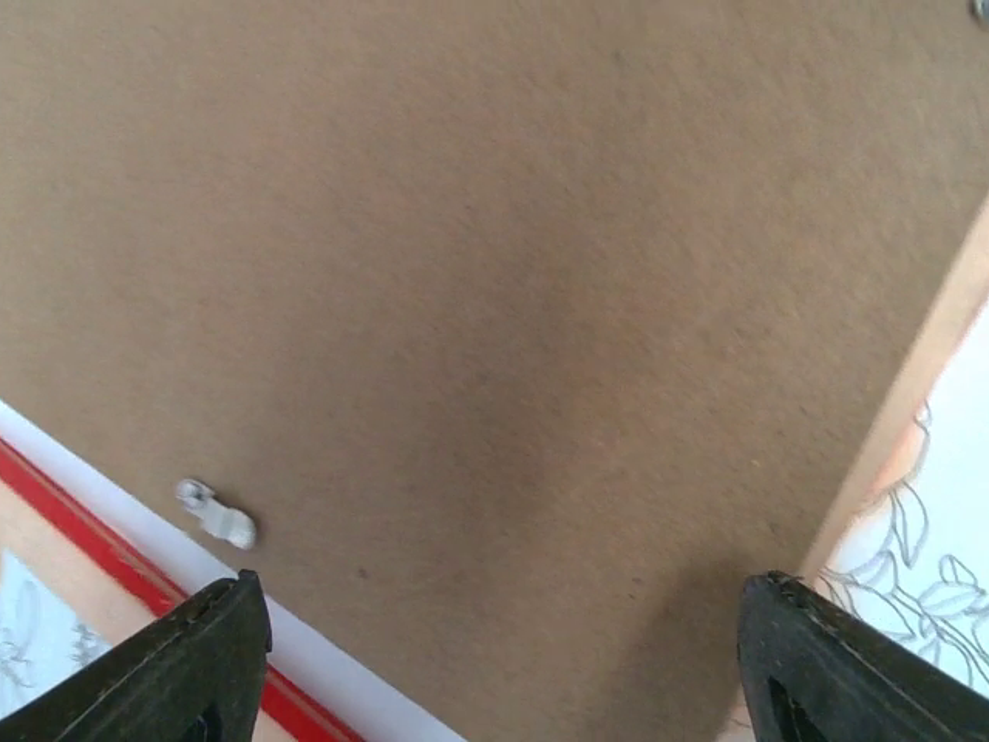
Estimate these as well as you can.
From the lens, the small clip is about one hundred forty-nine millimetres away.
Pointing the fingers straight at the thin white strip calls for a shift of thirty-one millimetres left and fifty-three millimetres down.
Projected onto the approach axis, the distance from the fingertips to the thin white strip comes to thirty millimetres.
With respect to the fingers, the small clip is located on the left.
